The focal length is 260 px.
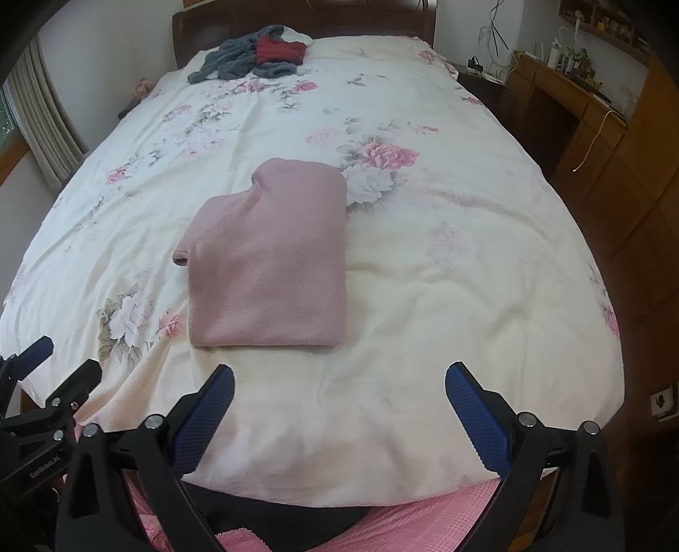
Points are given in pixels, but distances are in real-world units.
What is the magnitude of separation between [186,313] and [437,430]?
1.203 ft

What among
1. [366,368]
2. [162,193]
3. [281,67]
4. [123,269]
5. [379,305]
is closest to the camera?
[366,368]

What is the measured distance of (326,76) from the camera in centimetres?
83.5

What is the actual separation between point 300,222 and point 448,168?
0.35m

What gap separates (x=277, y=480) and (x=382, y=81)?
3.761ft

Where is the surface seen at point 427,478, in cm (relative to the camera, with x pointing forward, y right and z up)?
(21.7, 9.9, -22.5)

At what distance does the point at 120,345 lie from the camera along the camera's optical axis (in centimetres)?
30.5

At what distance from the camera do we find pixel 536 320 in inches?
12.05

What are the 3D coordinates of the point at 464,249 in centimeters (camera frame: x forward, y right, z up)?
(37.3, 19.2, 4.3)

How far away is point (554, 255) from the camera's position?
0.37m

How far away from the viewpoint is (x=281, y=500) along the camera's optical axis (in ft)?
0.72

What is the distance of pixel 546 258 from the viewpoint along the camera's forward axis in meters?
0.36

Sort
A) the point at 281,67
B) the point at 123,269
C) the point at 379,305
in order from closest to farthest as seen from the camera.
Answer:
the point at 379,305 → the point at 123,269 → the point at 281,67

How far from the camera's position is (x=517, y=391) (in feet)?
0.84

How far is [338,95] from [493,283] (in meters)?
0.75

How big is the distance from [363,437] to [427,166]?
0.49m

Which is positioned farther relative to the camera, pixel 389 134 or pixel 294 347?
pixel 389 134

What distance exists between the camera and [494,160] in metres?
0.51

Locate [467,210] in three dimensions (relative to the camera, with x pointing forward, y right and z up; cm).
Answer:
(41.8, 22.6, 11.9)

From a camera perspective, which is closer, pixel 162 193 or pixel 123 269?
pixel 123 269

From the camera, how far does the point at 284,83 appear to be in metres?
0.83

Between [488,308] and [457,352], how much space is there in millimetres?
82
